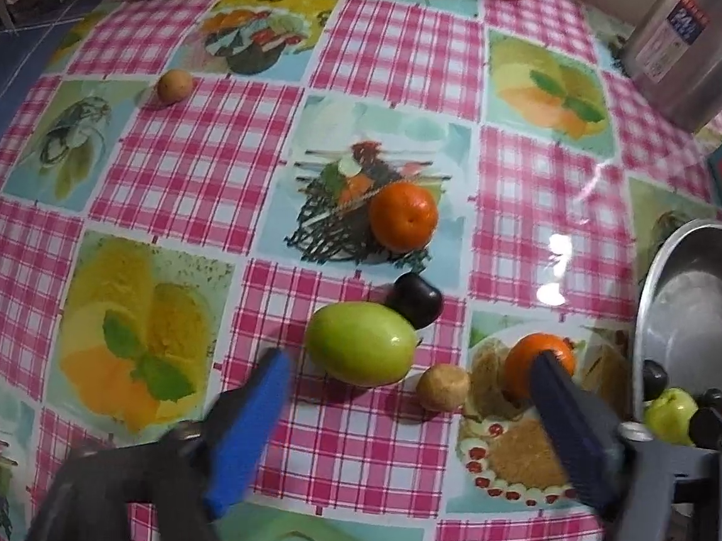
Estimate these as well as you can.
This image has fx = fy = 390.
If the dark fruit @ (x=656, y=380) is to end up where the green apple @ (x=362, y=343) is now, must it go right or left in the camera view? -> Left
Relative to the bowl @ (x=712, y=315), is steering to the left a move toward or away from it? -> Away from
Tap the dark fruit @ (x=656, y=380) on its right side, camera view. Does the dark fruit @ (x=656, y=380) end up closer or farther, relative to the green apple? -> Closer
